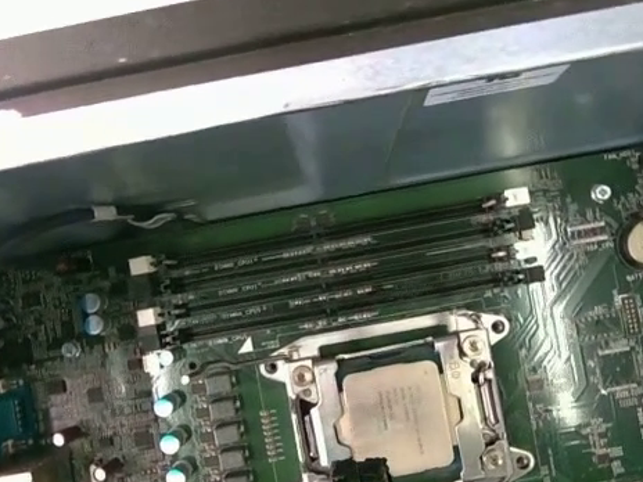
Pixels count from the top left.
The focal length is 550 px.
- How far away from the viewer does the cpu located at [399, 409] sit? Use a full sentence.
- The distance between the lens and the cpu located at [399, 409] is 21.3 centimeters.
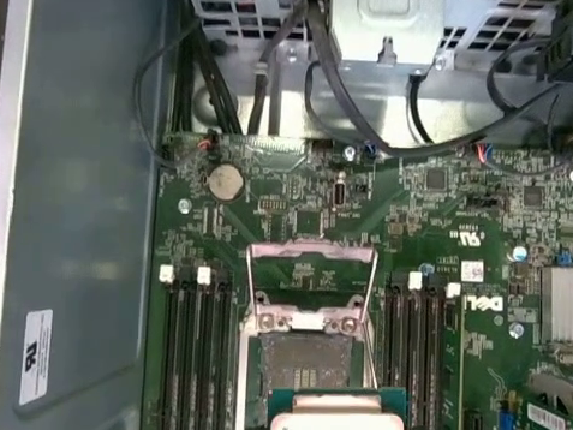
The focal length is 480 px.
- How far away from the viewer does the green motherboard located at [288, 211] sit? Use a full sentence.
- The distance between the lens and the green motherboard located at [288, 211] is 27.9 centimeters.
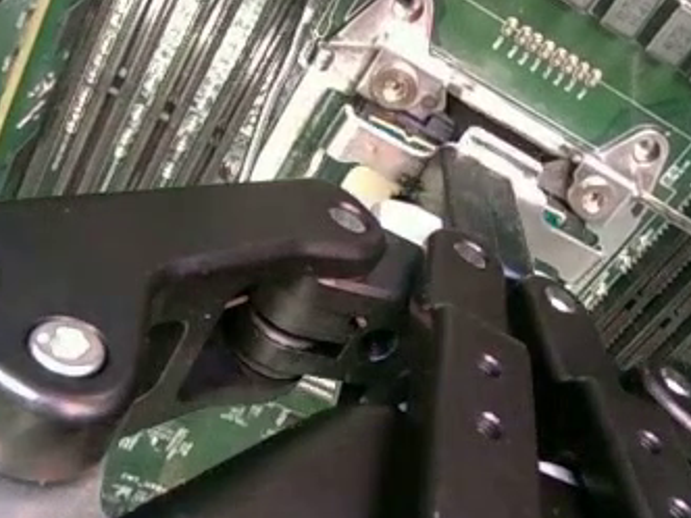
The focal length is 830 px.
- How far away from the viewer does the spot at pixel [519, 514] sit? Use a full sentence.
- The distance between the lens and the spot at pixel [519, 514] is 7.1 centimeters.
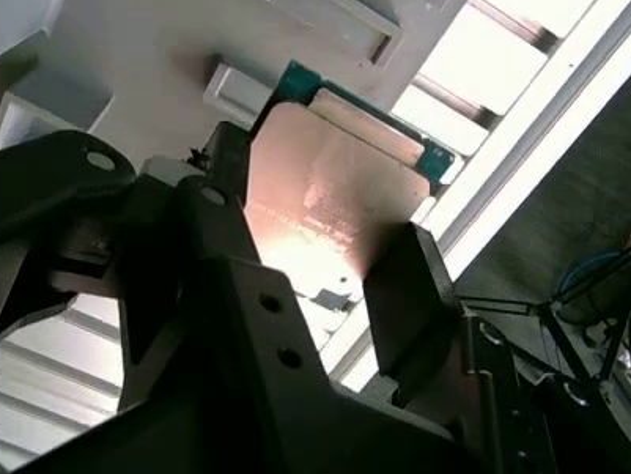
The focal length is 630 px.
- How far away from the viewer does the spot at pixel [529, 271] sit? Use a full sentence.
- The distance between the lens and the spot at pixel [529, 271] is 135.8 centimeters.
